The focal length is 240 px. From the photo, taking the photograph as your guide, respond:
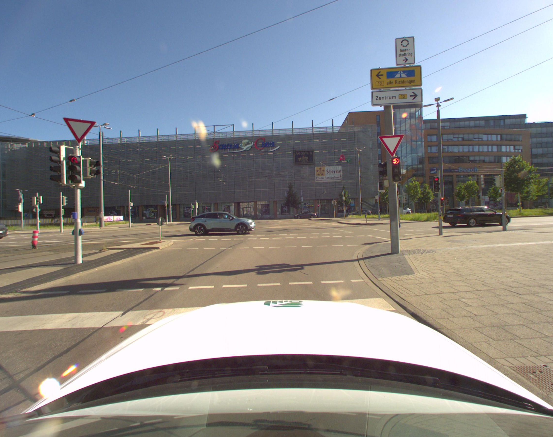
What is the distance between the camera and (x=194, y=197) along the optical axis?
64110 mm

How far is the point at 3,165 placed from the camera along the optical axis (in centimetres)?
6800

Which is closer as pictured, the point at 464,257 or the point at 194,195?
the point at 464,257

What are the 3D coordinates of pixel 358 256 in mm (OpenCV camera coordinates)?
(2745, 1253, 7970)

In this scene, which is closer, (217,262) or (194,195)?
(217,262)

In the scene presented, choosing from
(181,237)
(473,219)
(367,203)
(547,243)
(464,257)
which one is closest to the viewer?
(464,257)

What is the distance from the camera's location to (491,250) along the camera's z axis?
7437 mm

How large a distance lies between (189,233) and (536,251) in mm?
18056

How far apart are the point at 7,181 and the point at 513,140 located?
145363 mm

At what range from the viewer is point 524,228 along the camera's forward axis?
13874 mm

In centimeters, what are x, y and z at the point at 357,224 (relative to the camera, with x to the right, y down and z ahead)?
(766, 55, 2238)

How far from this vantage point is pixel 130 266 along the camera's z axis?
22.2 feet

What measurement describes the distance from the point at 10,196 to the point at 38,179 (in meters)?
10.3

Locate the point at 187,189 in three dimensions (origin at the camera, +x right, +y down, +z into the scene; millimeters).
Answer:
(-24198, -7691, 64445)

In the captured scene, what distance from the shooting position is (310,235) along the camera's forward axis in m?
14.4

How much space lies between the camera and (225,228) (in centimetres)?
1547

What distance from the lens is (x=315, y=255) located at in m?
8.19

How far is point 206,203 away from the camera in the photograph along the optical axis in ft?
211

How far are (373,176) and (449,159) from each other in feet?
80.6

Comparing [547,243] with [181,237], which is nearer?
[547,243]

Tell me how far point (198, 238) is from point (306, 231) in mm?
7115

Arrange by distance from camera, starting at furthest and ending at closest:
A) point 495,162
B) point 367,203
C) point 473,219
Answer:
point 495,162, point 367,203, point 473,219

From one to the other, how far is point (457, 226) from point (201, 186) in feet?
191
